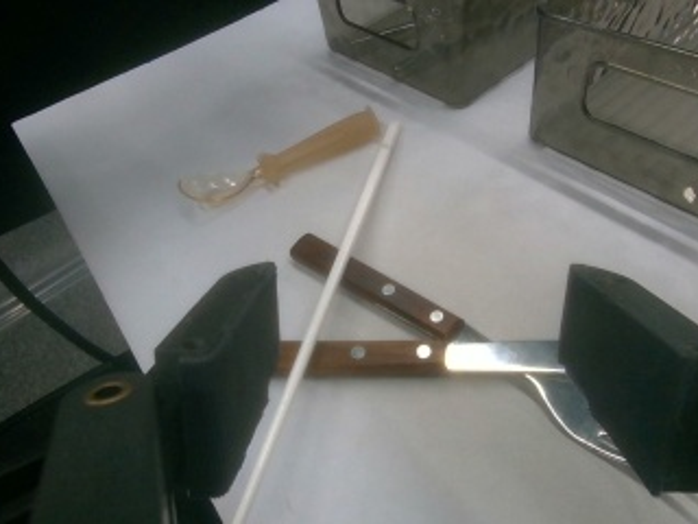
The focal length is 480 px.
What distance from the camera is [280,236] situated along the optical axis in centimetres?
26.9

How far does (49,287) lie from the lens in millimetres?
1218

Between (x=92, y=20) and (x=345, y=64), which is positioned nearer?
(x=345, y=64)

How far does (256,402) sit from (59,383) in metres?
1.146

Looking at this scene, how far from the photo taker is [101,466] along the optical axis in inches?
2.15

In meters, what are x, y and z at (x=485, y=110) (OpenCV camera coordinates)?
(0.089, -0.099, 0.305)

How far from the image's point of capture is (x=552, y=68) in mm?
233

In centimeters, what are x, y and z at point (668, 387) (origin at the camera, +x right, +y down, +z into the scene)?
(4.7, 1.8, 6.6)

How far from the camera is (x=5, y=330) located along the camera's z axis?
3.806ft

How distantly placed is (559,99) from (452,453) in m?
0.184

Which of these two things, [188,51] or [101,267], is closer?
[101,267]

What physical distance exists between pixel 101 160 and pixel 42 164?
0.167ft

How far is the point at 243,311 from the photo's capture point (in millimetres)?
81

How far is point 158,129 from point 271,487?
11.22 inches

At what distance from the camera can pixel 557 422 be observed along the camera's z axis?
174 millimetres

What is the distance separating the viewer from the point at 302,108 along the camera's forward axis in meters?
0.347

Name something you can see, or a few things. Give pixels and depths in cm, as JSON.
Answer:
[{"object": "small tan spoon", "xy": [278, 164], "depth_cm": 29.8}]

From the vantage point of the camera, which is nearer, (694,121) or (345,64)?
(694,121)
